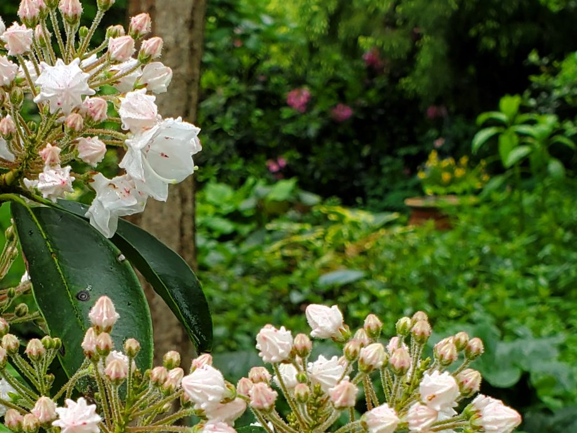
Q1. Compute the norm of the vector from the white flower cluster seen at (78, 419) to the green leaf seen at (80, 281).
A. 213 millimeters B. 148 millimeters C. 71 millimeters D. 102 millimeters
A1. C

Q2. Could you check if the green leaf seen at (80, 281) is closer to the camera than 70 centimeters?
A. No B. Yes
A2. B

